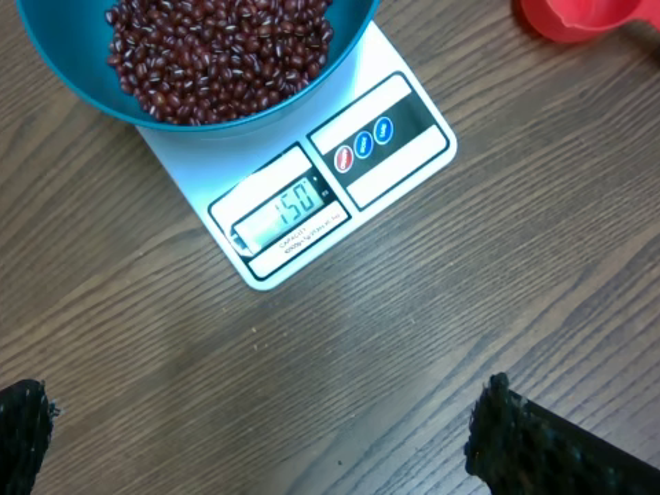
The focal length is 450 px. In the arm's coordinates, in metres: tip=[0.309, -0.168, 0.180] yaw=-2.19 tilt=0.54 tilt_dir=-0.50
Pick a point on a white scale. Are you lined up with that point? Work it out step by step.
White scale: at (286, 184)
Going straight down, the gripper lands at: (288, 327)
Error right in the image ≈ -0.001 m
Error up in the image ≈ 0.086 m
Image right, in the arm's axes = (cos(yaw), sin(yaw)) = (cos(-2.19), sin(-2.19)) = (-0.580, -0.814)
Image up, in the arm's axes = (-sin(yaw), cos(yaw)) = (0.814, -0.580)
Move = error right × image right + error up × image up = -0.001 × (-0.580, -0.814) + 0.086 × (0.814, -0.580) = (0.071, -0.049) m
Goal = tip + move = (0.309, -0.168) + (0.071, -0.049) = (0.380, -0.217) m
Length of the move = √(0.071² + (-0.049)²) = 0.086 m
Lined up (within 0.02 m)? 0.086 ≥ 0.02, so no
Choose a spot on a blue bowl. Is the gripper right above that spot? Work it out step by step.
Blue bowl: at (69, 29)
Going straight down, the gripper lands at: (288, 327)
Error right in the image ≈ -0.110 m
Error up in the image ≈ 0.154 m
Image right, in the arm's axes = (cos(yaw), sin(yaw)) = (cos(-2.19), sin(-2.19)) = (-0.580, -0.814)
Image up, in the arm's axes = (-sin(yaw), cos(yaw)) = (0.814, -0.580)
Move = error right × image right + error up × image up = -0.110 × (-0.580, -0.814) + 0.154 × (0.814, -0.580) = (0.189, 0.000) m
Goal = tip + move = (0.309, -0.168) + (0.189, 0.000) = (0.498, -0.168) m
Length of the move = √(0.189² + 0.000²) = 0.189 m
Lined up (within 0.02 m)? 0.189 ≥ 0.02, so no
